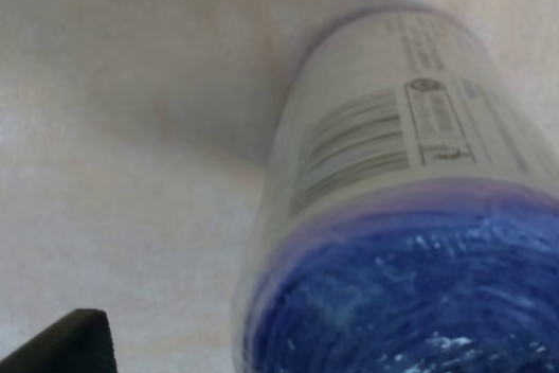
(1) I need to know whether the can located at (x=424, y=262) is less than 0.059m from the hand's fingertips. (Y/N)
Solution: Y
